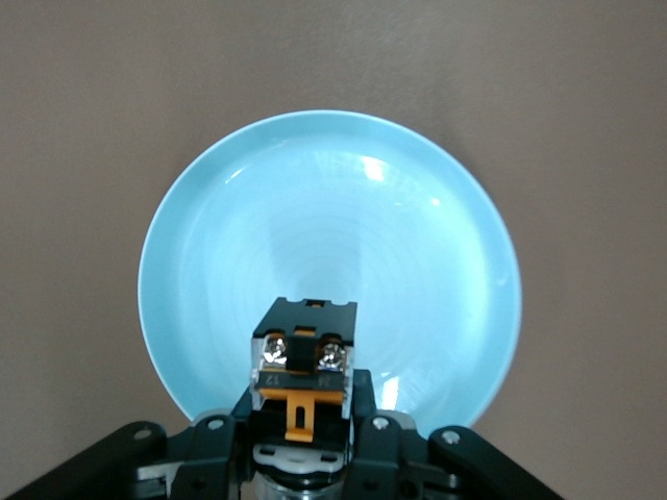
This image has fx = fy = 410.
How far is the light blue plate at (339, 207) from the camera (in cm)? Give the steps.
Physical size ≈ 18.2 cm
Opposite edges: (142, 256), (520, 283)
Apparent size = sqrt((520 - 142)^2 + (283 - 256)^2) = 379 px
Distance from the camera = focal length * physical size / apparent size = 410 * 18.2 / 379 = 19.7 cm
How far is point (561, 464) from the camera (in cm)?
22.0
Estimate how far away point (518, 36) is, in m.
0.188
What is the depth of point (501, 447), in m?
0.221
